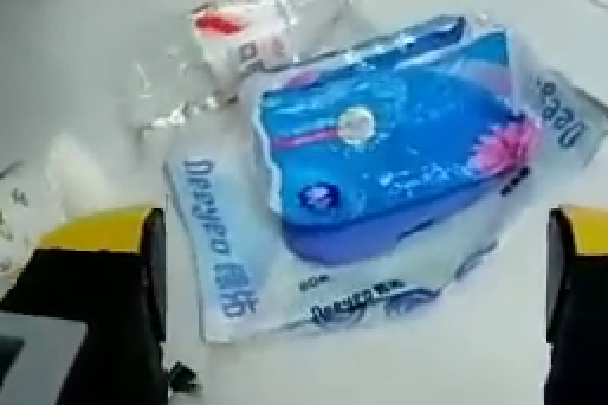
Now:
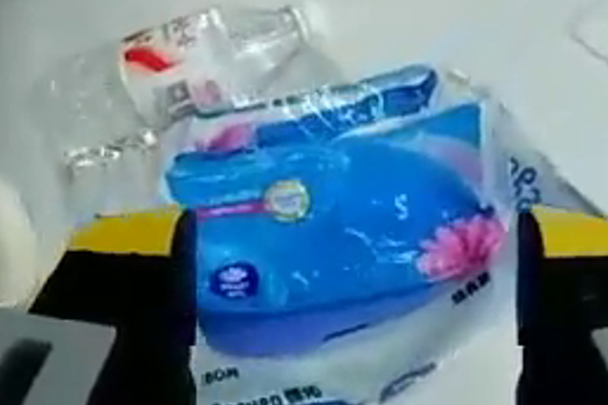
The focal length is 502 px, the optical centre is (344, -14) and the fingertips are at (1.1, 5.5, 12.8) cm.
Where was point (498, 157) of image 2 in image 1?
[523, 74]
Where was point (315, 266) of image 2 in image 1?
[385, 177]
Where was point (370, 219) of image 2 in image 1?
[425, 134]
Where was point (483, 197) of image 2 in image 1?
[515, 107]
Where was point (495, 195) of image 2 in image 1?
[525, 103]
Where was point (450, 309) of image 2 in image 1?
[500, 201]
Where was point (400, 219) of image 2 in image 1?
[450, 132]
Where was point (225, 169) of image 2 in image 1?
[305, 99]
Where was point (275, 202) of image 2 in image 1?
[347, 128]
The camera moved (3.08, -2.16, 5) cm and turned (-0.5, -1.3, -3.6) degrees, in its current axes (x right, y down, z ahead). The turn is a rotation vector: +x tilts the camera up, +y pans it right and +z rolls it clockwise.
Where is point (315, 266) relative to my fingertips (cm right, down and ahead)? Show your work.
Match in image 1: (385, 177)
Lens distortion: too large to triangulate
Depth by eye ~ 17.7 cm
Right of the camera ~ -1.2 cm
Down from the camera ~ 11.1 cm
Offset = (right, down, depth) - fingertips = (-1.2, 11.1, 17.7) - (1.1, 5.5, 12.8) = (-2.3, 5.6, 4.9) cm
Between the fingers? no
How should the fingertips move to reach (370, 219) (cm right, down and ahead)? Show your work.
Match in image 1: (425, 134)
Lens distortion: too large to triangulate
Depth by eye ~ 18.8 cm
Right of the camera ~ 1.0 cm
Down from the camera ~ 9.4 cm
Offset = (right, down, depth) - fingertips = (1.0, 9.4, 18.8) - (1.1, 5.5, 12.8) = (-0.1, 3.9, 6.0) cm
Between the fingers? no
